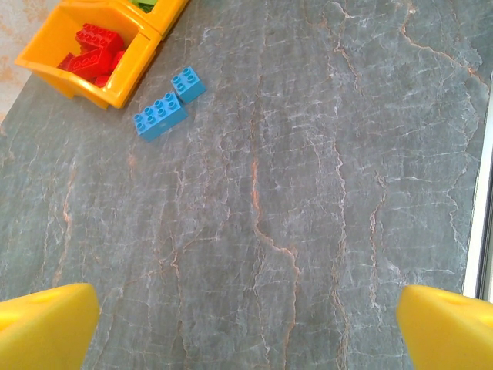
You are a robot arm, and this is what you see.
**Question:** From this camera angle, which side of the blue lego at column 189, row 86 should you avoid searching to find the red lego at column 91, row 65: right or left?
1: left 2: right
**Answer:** 2

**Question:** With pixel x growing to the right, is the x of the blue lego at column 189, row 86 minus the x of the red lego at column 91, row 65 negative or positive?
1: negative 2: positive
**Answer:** 2

